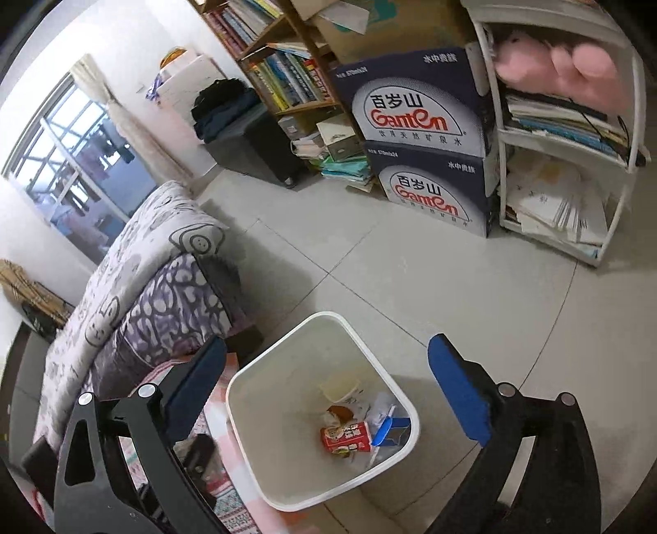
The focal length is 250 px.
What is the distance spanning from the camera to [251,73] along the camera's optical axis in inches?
29.99

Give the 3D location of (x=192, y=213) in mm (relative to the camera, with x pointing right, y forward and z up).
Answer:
(-420, 687, 168)

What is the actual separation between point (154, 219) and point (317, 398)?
0.862 meters

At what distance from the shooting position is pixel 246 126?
94.9 cm

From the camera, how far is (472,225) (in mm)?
581

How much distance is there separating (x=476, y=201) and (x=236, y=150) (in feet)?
4.048

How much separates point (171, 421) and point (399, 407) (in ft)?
1.525

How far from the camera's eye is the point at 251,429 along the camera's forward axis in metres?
0.313

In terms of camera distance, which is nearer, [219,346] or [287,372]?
[219,346]

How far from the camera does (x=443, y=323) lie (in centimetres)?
52.3

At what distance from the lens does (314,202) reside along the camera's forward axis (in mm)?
1041

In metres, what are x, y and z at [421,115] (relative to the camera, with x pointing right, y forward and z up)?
(0.198, 0.444, 0.327)

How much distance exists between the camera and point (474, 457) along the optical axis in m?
0.318

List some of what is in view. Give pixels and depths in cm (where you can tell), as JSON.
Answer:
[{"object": "red carton", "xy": [345, 438], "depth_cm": 40.3}, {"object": "white paper rack", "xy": [575, 185]}]

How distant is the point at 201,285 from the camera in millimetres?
519

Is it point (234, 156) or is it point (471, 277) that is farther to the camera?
point (234, 156)

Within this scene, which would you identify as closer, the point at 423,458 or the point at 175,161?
the point at 423,458

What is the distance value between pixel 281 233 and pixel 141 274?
1.998 ft
